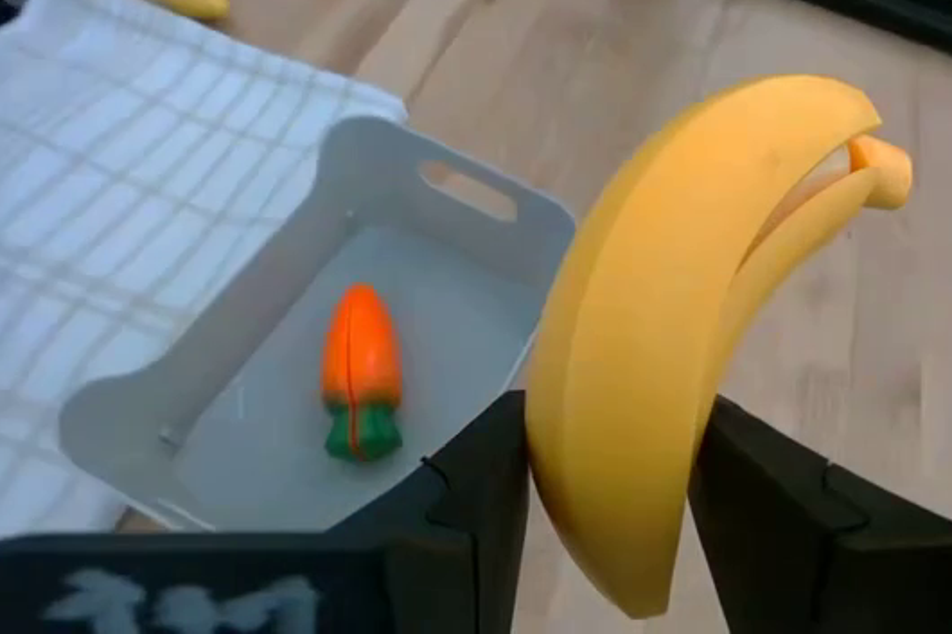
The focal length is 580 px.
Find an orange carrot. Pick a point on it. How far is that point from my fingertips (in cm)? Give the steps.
Where the fingertips would meet: pixel (605, 411), depth ≈ 10.9 cm
Orange carrot: pixel (361, 363), depth ≈ 26.9 cm
Ahead = object depth - fingertip depth = 26.9 - 10.9 = 16.0 cm
Right of the fingertips ≈ -9.8 cm
Down from the fingertips ≈ 0.5 cm
Total distance = √(ahead² + right² + down²) = √(16.0² + (-9.8)² + 0.5²) = 18.8 cm
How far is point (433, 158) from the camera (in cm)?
29.2
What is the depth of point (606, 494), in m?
0.08
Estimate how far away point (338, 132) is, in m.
0.28
